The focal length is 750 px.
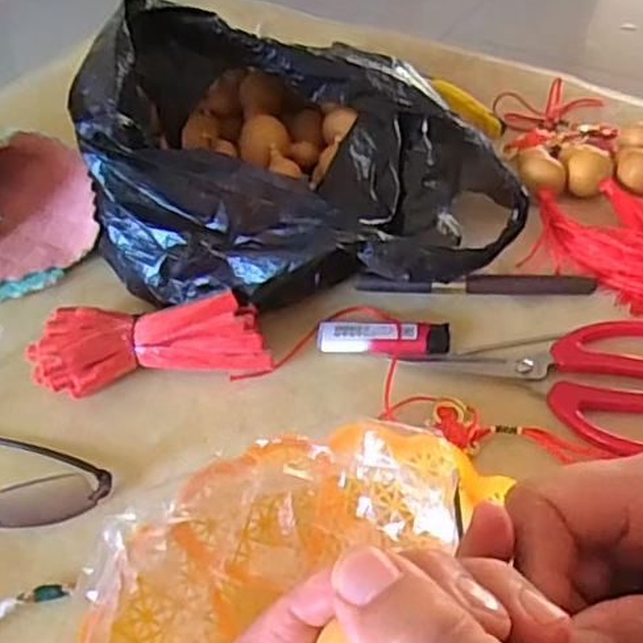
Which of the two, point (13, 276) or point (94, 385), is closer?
point (94, 385)

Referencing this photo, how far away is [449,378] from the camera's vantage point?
44.2 centimetres

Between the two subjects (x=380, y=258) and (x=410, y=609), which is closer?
(x=410, y=609)

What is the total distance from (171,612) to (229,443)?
10.9 cm

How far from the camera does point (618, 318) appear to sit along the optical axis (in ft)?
1.54

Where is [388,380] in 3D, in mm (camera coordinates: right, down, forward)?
(39, 34, 438)

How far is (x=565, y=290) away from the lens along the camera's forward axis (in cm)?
48.0

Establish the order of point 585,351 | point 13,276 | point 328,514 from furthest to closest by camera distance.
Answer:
point 13,276 > point 585,351 > point 328,514

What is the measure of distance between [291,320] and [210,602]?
20.1 cm

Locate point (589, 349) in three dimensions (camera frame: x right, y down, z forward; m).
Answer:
(0.159, 0.017, 0.438)

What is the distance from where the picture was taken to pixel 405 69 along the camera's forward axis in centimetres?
55.6

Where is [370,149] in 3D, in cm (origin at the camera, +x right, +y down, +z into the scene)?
(3.4, -11.7, 51.4)

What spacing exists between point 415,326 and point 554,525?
26.1cm

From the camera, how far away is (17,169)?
54.8cm

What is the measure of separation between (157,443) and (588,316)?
0.28 meters

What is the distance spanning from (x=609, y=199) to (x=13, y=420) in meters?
0.42

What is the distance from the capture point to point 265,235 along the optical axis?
1.493ft

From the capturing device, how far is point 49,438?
44.1 cm

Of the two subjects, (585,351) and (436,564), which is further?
(585,351)

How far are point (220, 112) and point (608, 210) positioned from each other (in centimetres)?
29.9

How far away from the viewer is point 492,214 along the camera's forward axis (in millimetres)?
537

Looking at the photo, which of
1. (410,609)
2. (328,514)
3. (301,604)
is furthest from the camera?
(328,514)

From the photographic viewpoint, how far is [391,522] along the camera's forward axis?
0.36m
